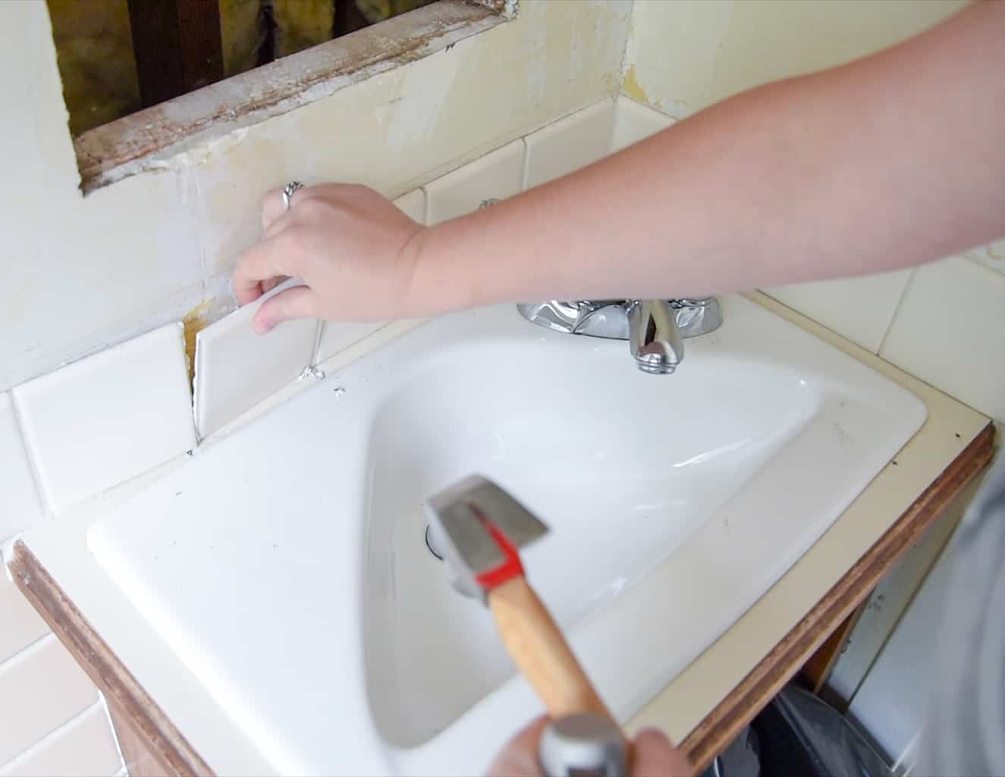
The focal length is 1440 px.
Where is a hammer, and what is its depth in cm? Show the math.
Position in the image: (526, 621)
Opposite edges: (456, 485), (601, 774)
Span in the image = √((601 − 456)² + (774 − 485)²) = 323 px
Physical span ≈ 14.7 cm
Distance = focal length × physical span ÷ span in the image = 1440 × 14.7 ÷ 323 = 65.5 cm
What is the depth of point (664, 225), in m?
0.751
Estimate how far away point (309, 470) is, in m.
0.912
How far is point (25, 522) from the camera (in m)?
0.870
